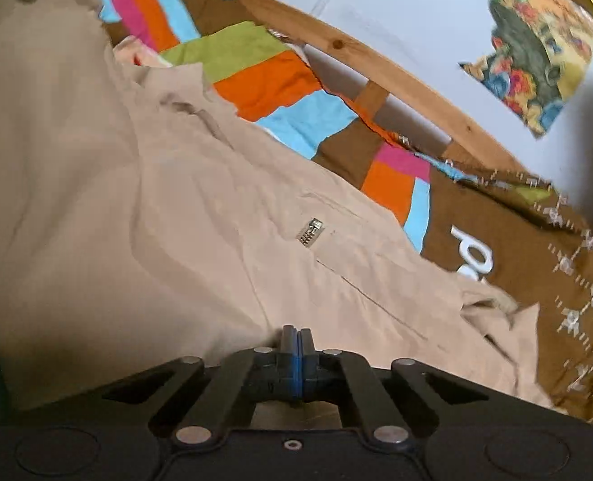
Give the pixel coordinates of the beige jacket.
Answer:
(162, 199)

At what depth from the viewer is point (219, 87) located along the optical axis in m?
0.402

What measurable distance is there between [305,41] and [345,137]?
25.8 cm

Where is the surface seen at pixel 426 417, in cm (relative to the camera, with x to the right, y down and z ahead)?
(2.8, 3.8, 6.1)

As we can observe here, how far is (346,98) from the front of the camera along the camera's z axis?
0.554 m

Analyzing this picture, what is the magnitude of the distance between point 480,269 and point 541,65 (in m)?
0.523

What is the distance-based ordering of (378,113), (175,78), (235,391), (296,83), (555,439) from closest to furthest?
(555,439) < (235,391) < (175,78) < (296,83) < (378,113)

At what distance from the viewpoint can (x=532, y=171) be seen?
1.898ft

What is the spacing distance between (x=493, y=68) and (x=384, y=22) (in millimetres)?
240

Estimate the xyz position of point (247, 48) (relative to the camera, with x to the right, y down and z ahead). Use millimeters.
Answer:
(-74, -294, 450)

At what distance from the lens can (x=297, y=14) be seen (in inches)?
21.25

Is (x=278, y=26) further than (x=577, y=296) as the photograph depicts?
Yes

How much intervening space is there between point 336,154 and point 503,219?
0.908 ft

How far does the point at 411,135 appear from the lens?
1.898 ft

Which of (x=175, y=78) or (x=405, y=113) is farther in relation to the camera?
(x=405, y=113)

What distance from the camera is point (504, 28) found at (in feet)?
1.610

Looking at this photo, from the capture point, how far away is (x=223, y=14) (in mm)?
431

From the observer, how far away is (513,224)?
0.430m
